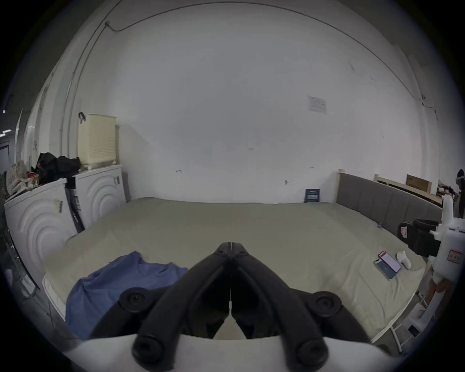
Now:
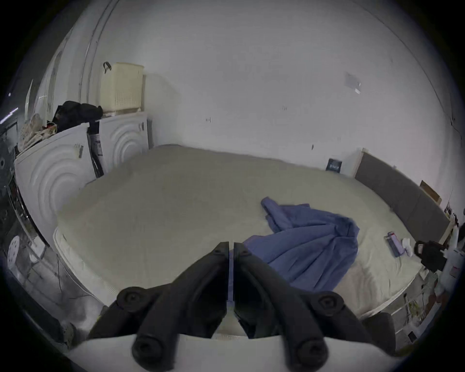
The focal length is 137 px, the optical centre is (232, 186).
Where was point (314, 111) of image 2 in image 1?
[281, 145]
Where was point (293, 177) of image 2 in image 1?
[265, 221]
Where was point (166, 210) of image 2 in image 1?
[133, 273]
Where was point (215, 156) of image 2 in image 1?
[187, 209]
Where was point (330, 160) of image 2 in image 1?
[307, 190]
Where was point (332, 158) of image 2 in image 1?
[308, 188]
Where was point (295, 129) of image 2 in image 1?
[265, 169]
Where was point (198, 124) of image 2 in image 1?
[169, 176]
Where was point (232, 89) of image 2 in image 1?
[198, 138]
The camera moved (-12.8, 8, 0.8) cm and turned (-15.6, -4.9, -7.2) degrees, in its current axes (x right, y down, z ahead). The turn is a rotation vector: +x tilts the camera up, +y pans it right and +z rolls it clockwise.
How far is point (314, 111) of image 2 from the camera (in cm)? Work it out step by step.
In image 1: (281, 145)
Lens distortion: too large to triangulate
Depth ~ 94.1 cm
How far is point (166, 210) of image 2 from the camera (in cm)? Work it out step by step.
In image 1: (133, 273)
Lens distortion: too large to triangulate
Depth ~ 43.8 cm
